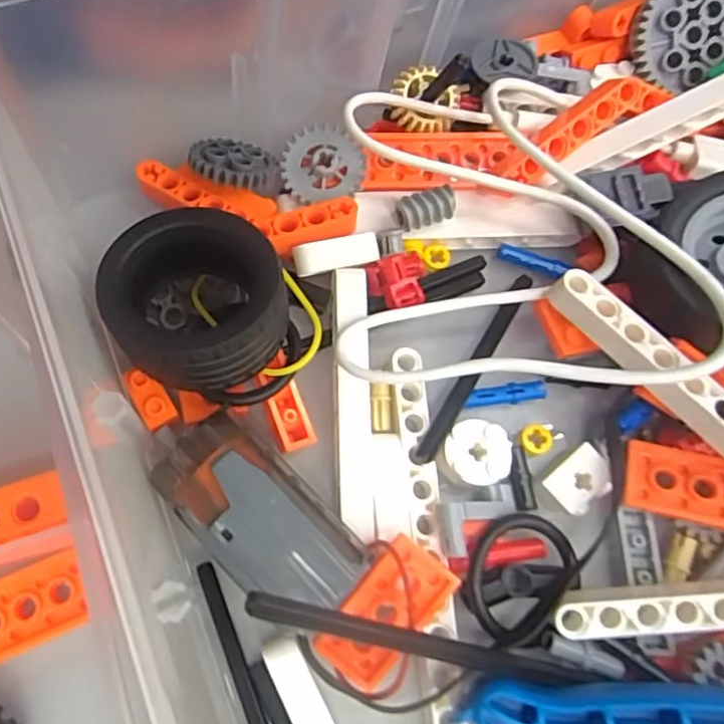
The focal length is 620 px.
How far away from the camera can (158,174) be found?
168 mm

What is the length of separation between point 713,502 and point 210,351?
0.120m

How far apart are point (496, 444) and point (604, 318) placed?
0.037 meters

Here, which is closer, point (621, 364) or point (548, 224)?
point (621, 364)

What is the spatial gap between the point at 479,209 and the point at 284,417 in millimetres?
81

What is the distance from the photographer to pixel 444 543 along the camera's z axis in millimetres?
149

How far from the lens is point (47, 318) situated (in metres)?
0.092

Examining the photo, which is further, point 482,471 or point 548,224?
point 548,224

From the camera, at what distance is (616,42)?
0.649ft

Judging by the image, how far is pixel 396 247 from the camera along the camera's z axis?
0.169 m

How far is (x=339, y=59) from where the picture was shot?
0.166m

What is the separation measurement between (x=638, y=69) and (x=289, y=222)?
115 mm

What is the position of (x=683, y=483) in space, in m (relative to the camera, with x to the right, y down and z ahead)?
(0.072, 0.027, 0.162)

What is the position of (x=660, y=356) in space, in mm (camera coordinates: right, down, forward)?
(63, -2, 151)

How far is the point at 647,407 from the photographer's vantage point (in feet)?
0.543

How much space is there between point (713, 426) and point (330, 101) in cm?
12.0

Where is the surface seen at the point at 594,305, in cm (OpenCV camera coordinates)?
(5.0, -1.4, 15.2)

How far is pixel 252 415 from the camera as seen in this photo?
0.146 m

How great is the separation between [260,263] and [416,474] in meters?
0.063

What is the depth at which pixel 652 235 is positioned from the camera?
0.515ft
